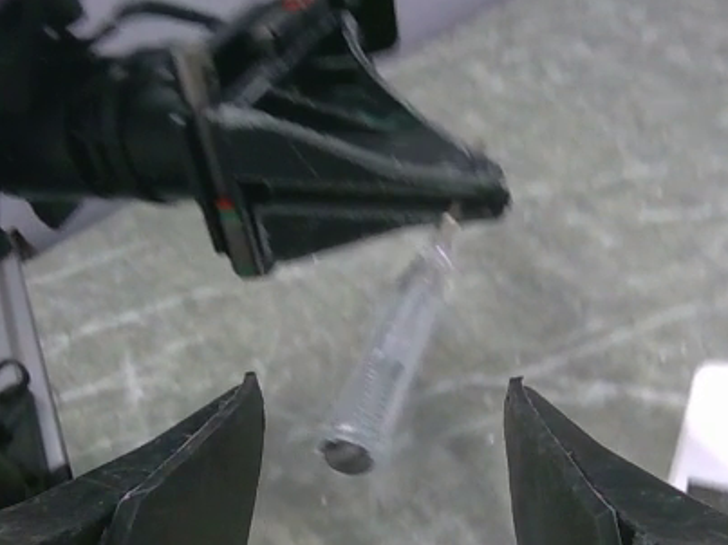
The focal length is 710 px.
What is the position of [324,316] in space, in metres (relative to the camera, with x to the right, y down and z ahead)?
(-0.024, 0.028, 0.448)

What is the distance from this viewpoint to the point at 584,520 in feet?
0.259

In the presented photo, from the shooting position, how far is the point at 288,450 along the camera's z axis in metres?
0.384

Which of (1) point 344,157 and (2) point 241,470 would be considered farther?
(1) point 344,157

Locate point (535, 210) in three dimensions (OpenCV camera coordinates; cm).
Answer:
(11.2, -4.0, 46.0)

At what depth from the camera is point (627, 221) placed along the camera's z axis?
429 mm

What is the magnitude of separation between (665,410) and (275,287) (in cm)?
25.9

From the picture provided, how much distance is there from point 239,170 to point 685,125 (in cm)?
36.9

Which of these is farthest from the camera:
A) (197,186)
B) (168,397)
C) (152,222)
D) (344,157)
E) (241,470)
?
(152,222)

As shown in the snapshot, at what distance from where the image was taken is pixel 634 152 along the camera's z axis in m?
0.472

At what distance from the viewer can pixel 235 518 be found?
125 mm

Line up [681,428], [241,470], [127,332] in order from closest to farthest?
1. [241,470]
2. [681,428]
3. [127,332]

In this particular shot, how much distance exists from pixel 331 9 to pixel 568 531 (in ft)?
0.875

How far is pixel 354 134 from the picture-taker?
0.225 meters

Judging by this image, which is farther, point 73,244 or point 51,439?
point 73,244

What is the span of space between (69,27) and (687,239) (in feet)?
1.088

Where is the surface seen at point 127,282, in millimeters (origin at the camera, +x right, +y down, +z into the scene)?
(-174, 8, 536)

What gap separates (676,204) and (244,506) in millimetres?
372

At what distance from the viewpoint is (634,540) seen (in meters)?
0.067

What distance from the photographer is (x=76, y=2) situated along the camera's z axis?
0.259 meters

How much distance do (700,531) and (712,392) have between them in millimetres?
274

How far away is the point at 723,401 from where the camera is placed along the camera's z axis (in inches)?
12.10
